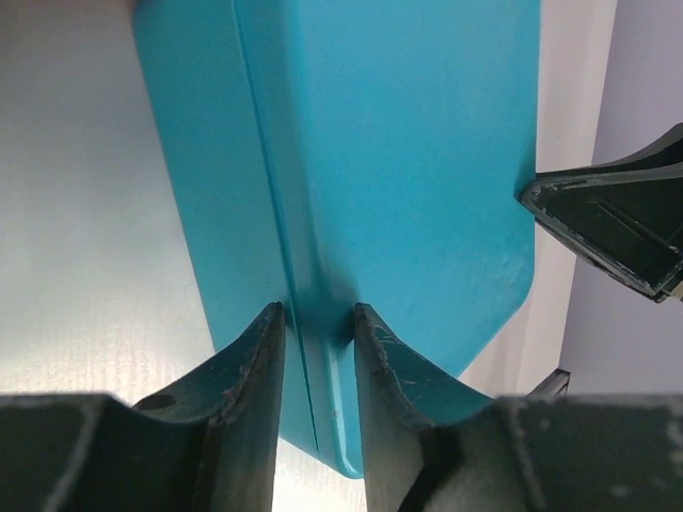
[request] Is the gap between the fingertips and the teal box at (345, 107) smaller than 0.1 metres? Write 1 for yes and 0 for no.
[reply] 1
